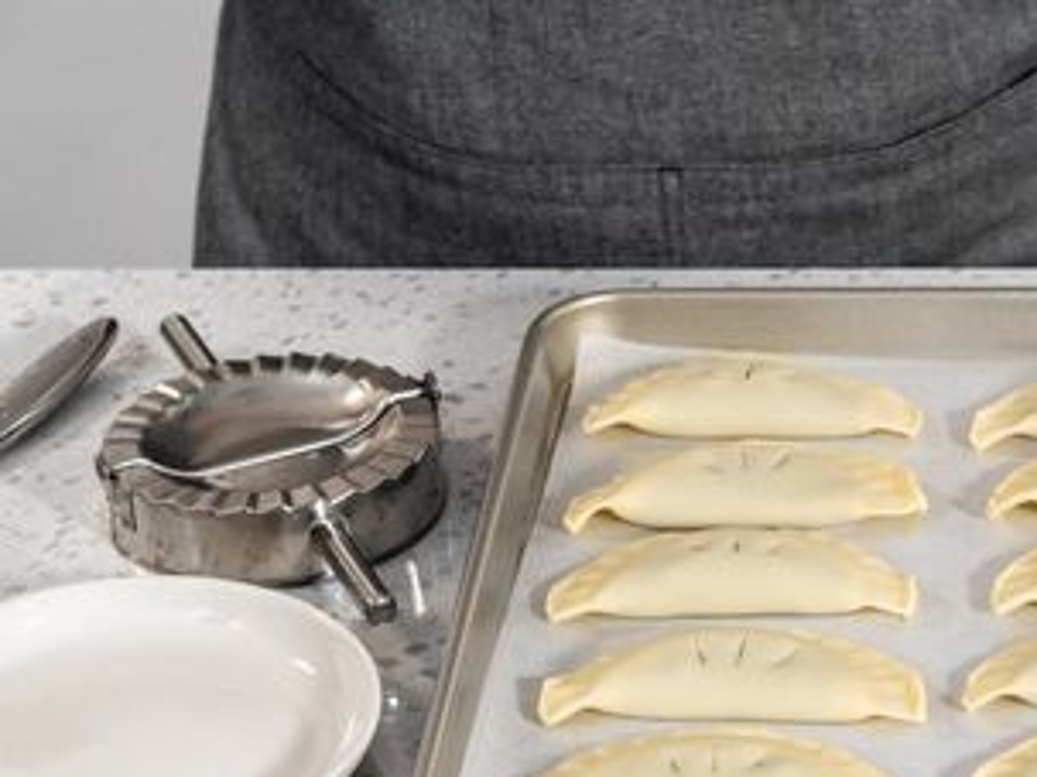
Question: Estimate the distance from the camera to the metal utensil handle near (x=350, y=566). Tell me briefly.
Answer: Roughly 1.61 meters from the viewpoint.

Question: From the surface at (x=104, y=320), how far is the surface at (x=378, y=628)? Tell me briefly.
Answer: Estimated: 0.23 meters.

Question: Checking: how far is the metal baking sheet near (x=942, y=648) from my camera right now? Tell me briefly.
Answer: 1.59 meters, roughly.

